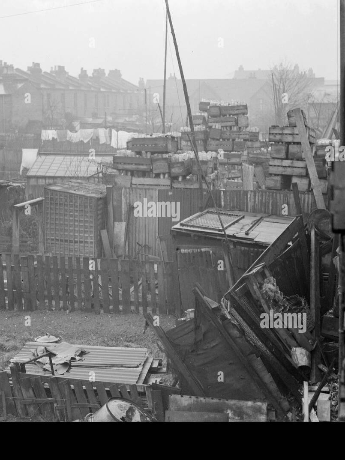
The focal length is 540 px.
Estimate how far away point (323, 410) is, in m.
6.16
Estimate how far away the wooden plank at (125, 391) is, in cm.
676.6
